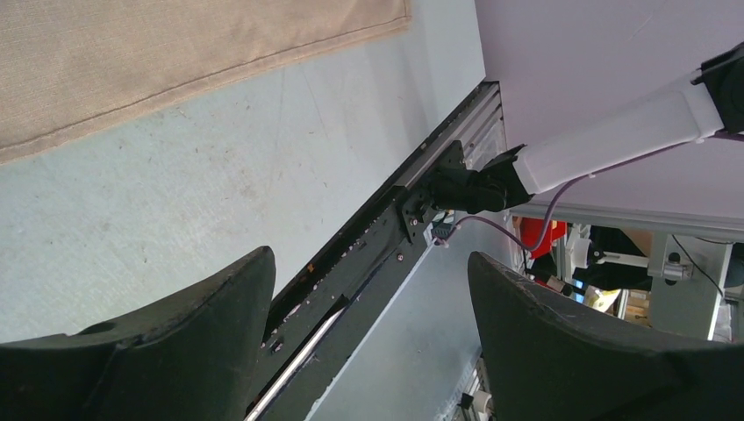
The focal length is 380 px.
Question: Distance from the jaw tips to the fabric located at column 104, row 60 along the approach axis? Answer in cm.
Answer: 14.8

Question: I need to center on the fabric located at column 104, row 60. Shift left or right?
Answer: left

